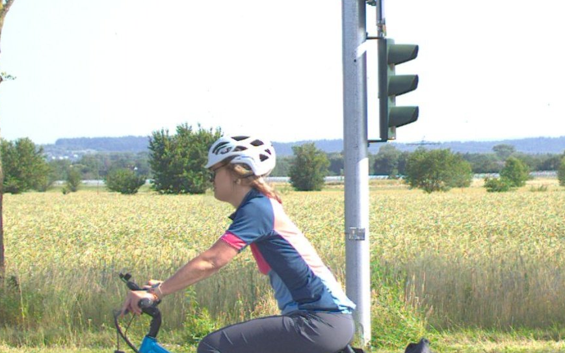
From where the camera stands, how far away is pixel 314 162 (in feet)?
27.5

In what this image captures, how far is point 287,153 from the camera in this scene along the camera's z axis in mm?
8396

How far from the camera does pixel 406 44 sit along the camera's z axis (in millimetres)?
24958

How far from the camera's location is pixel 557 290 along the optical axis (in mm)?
34696

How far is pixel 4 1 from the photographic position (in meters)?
33.4

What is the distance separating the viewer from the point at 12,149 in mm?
33495

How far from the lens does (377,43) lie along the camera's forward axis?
2504 cm

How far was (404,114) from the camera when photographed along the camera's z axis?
24955mm

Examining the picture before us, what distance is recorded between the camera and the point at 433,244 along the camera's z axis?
4169cm
